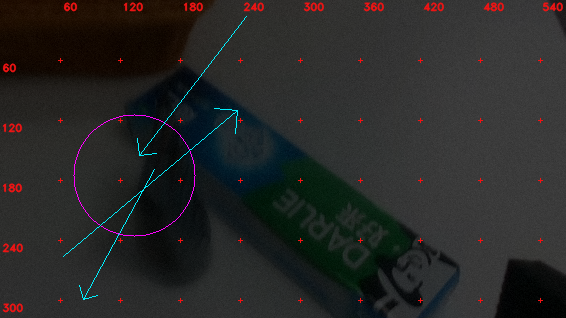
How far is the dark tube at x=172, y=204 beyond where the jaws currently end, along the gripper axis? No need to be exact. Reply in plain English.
Roughly 0.21 meters ahead of the tips.

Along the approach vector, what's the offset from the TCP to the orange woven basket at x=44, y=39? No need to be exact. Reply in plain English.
Approximately 0.37 meters.

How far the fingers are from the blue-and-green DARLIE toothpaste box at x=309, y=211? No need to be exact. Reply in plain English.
I'd put it at 0.28 meters.

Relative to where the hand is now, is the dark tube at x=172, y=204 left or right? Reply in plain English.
Left, that's it.

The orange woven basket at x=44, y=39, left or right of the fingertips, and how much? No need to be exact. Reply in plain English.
About 0.12 meters left, I think.

